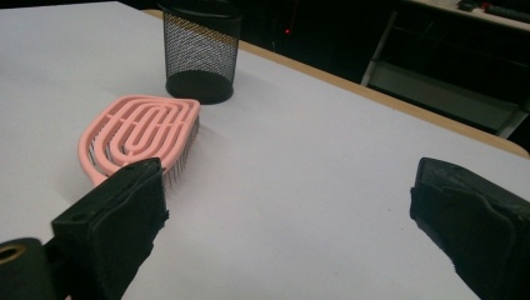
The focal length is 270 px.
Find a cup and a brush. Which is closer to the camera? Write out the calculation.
Cup: pixel (201, 51), depth: about 27.9 cm
Brush: pixel (141, 133), depth: about 20.5 cm
Depths: 20.5 < 27.9
Closer to the camera: brush
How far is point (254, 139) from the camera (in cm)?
27.9
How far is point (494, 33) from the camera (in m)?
0.880
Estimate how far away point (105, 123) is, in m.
0.206
